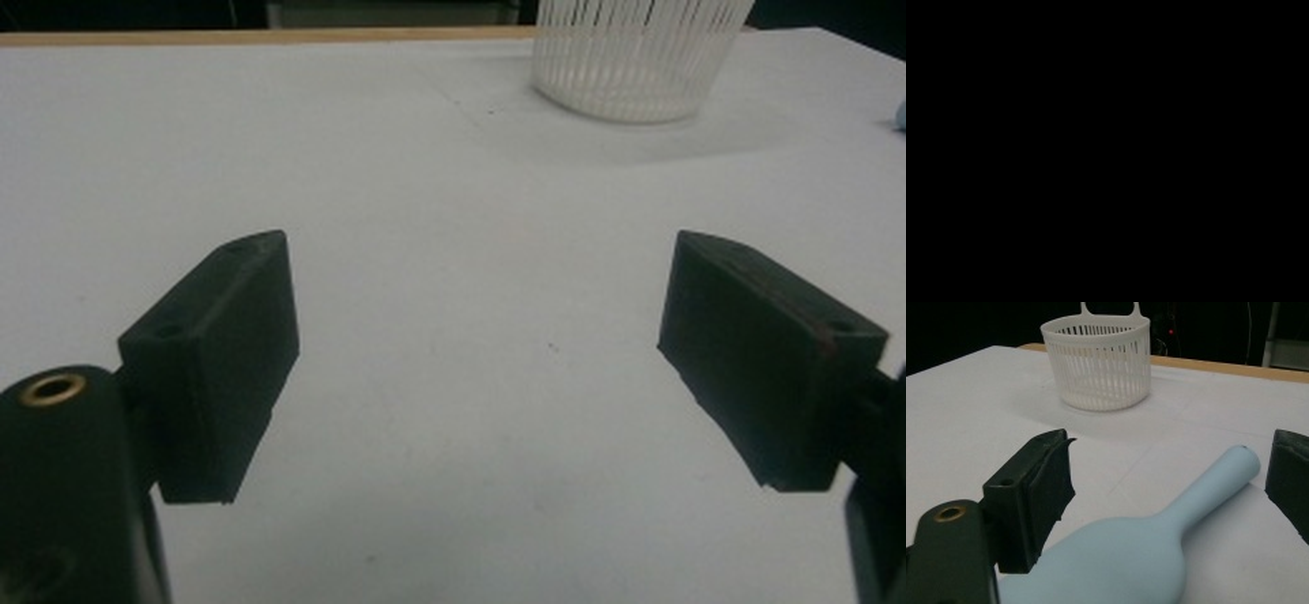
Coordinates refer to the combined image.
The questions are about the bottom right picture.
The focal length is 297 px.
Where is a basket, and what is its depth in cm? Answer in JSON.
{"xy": [1097, 359], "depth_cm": 31.5}
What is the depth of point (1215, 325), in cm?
163.7
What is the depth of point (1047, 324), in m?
0.366
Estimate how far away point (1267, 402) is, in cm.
35.2
